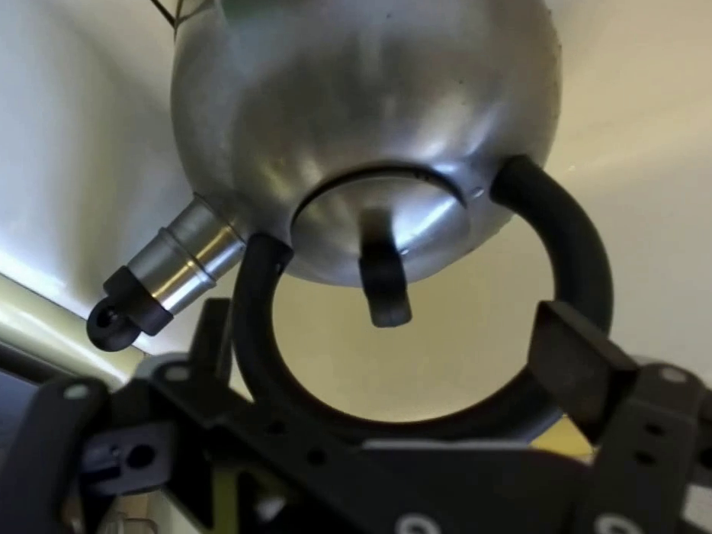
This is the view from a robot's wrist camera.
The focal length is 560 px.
(1) What is the longest dimension of the black knob at (384, 291)? (Unit: cm) No need to be exact.
Solution: 3
(2) How far off is the arched black handle at (587, 252) from the black knob at (384, 291)? (Unit: cm) No need to be exact.
Solution: 7
